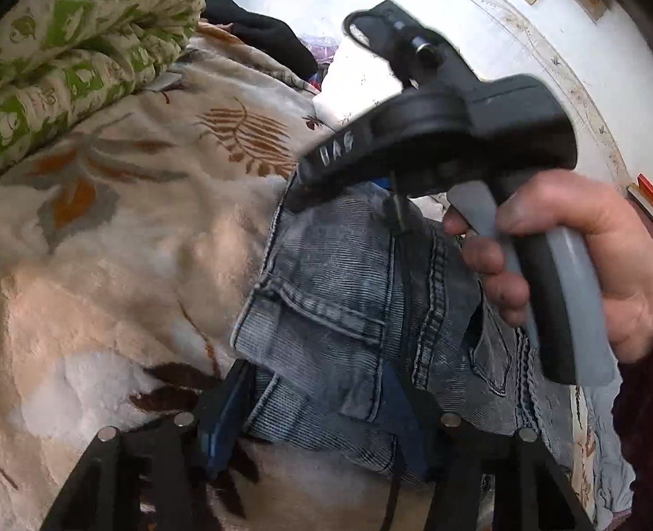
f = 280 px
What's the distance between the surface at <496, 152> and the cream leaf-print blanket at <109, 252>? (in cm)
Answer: ~16.7 cm
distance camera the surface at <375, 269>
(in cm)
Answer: ~14.2 cm
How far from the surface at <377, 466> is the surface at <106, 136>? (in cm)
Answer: ~28.0 cm
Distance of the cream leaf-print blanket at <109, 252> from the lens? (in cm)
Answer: ~10.3 cm
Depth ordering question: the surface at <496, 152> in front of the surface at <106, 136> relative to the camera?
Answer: yes
